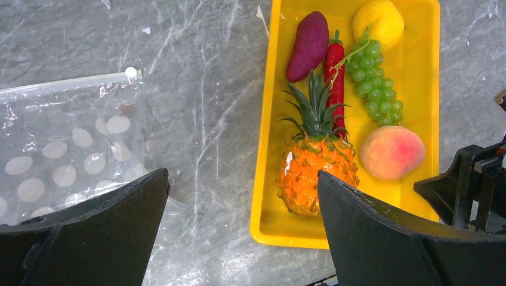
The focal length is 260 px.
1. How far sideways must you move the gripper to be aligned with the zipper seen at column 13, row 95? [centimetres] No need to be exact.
Left 33 cm.
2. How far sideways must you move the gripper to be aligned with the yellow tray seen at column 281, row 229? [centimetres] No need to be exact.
Right 5 cm.
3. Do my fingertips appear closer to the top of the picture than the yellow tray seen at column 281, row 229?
Yes.
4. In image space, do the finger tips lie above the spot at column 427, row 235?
Yes.
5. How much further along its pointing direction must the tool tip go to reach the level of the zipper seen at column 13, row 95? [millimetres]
Around 197 mm.
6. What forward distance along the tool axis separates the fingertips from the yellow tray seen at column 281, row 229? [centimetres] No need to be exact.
Around 5 cm.
